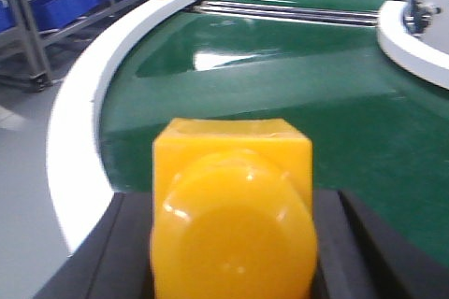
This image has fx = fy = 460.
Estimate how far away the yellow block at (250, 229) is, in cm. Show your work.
True size: about 3.0 cm
Opposite edges: (153, 229), (313, 229)
Size in pixels = 313 - 153 = 160 px
Distance = focal length * true size / size in pixels = 460 * 3.0 / 160 = 8.6 cm
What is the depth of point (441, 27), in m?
1.079
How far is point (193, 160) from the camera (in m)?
0.096
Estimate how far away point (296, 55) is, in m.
0.858
